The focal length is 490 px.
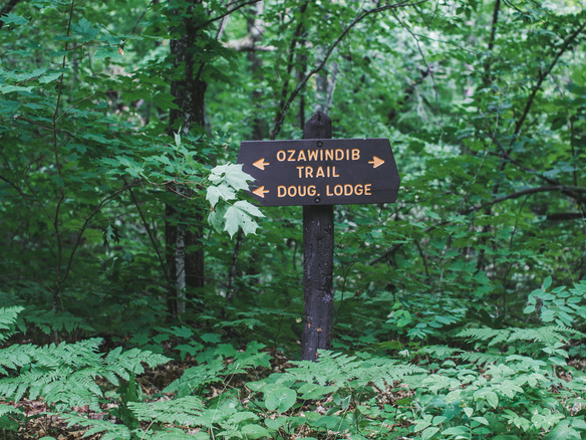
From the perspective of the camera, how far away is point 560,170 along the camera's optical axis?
4.89 meters

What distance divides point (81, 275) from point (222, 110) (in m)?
5.79

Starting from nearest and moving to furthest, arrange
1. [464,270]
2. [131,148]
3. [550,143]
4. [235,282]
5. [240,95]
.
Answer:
[131,148], [464,270], [235,282], [550,143], [240,95]

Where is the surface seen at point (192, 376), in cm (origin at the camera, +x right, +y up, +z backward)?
(-56, -87, -280)

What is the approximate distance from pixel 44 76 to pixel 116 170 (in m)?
0.63

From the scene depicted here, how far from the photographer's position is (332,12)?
5311 mm

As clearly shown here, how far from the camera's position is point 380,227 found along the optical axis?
388 centimetres

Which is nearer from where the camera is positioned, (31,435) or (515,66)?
(31,435)

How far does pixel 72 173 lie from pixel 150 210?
79 cm

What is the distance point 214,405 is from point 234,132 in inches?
265

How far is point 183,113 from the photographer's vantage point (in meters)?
4.66

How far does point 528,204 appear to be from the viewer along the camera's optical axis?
23.6 ft

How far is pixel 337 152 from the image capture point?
303cm

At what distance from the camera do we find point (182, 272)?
4593mm

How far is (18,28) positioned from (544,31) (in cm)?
519

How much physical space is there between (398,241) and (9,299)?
2897 mm

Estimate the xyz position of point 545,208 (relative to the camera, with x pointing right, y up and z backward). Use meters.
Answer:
(4.76, 0.22, -9.03)

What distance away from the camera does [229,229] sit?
225 cm

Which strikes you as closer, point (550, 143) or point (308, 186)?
point (308, 186)

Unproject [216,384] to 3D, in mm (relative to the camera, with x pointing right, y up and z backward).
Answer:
(-522, -1125, -3437)

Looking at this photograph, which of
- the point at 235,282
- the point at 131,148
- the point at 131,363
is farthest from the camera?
the point at 235,282

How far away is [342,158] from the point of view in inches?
120

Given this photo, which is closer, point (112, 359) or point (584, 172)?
point (112, 359)
